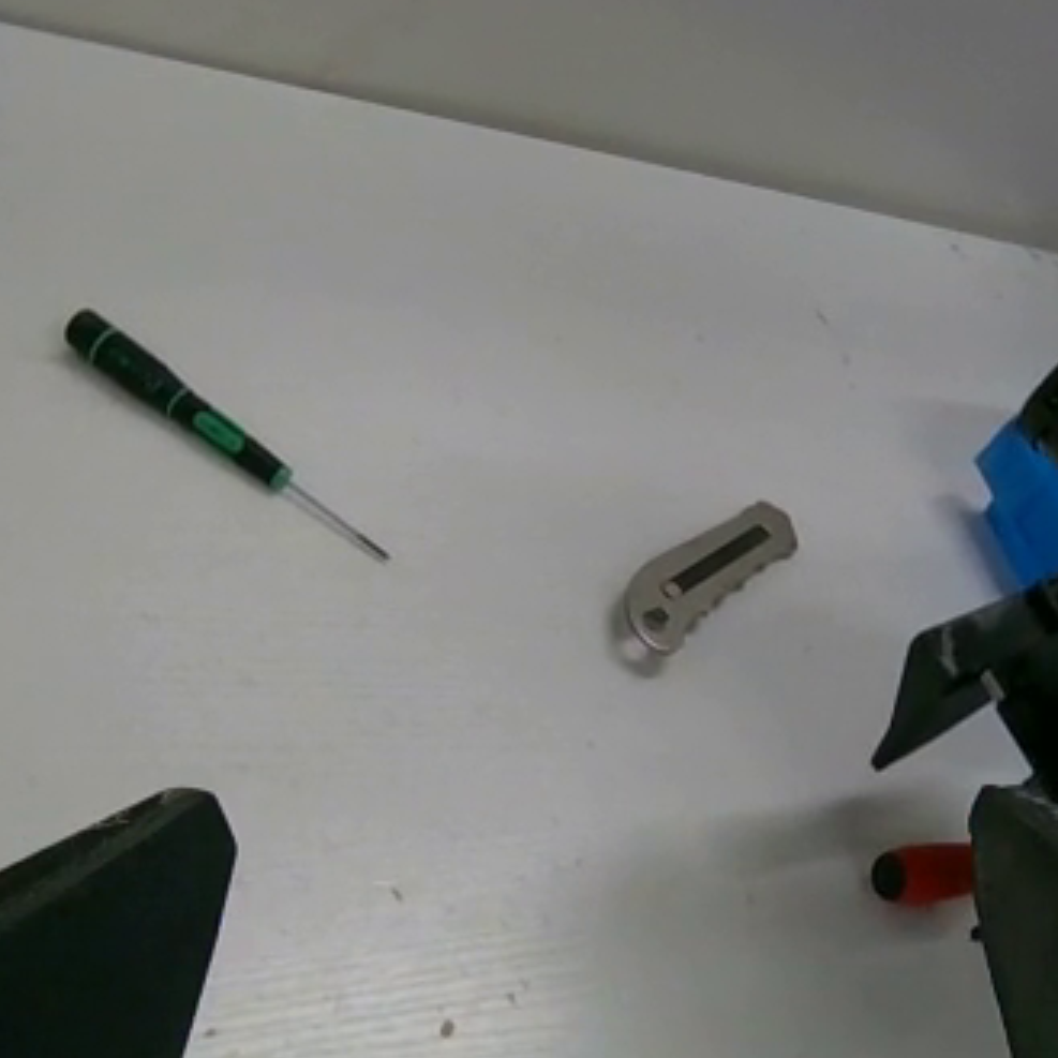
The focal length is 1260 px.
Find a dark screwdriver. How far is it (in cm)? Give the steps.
Pixel: (104, 348)
Opposite edges: (69, 322), (386, 553)
Size in pixels = √((386 - 69)² + (553 - 322)²) = 392 px
Real size ≈ 14.4 cm
Depth = focal length × real size / size in pixels = 1260 × 14.4 / 392 = 46.3 cm
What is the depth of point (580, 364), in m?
0.59
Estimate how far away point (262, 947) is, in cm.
37.8
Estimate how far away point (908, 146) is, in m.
0.79
